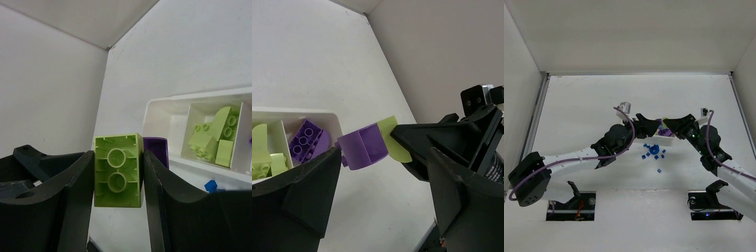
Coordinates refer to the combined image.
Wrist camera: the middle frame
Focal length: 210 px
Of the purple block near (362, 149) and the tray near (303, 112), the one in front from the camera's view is the purple block.
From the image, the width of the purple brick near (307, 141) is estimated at 3.4cm.
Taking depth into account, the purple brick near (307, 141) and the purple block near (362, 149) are 19.1cm apart.
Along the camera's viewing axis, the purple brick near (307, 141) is 32.7cm out.
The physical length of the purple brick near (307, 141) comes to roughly 6.1cm.
